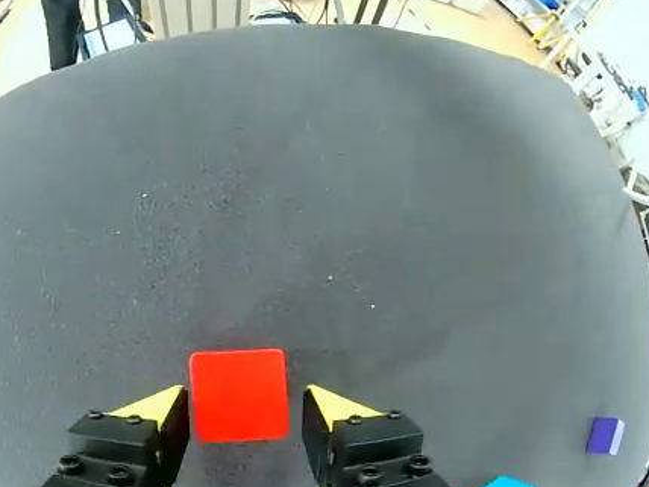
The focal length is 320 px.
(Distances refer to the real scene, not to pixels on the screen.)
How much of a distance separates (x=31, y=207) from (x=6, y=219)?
0.018 m

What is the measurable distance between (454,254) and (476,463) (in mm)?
119

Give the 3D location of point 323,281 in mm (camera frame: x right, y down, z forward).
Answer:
(0, 17, 141)

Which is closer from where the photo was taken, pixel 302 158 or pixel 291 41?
pixel 302 158

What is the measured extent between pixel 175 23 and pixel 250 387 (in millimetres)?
538

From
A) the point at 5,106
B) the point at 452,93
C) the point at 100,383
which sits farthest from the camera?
the point at 452,93

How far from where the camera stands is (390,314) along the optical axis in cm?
14.5

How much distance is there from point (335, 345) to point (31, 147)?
197mm

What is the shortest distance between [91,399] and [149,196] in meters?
0.096

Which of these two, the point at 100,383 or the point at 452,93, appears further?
the point at 452,93

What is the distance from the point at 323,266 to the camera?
0.143 metres

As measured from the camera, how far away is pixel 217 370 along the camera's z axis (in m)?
0.089

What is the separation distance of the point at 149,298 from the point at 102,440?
0.073m

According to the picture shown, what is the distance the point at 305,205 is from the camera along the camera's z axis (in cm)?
15.0

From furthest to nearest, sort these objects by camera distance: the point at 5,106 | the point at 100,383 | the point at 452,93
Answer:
1. the point at 452,93
2. the point at 5,106
3. the point at 100,383

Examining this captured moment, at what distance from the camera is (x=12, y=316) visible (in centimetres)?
9.2

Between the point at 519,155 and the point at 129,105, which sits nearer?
the point at 129,105

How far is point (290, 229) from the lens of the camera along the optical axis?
14.4 cm

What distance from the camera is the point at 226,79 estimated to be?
0.166m

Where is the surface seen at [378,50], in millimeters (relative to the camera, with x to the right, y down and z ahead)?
(49, -148, 215)

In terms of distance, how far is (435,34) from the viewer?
1745mm

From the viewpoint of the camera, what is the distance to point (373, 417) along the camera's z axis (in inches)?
3.16

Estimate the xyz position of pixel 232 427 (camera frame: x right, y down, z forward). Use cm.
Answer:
(-2.6, 5.7, 8.5)
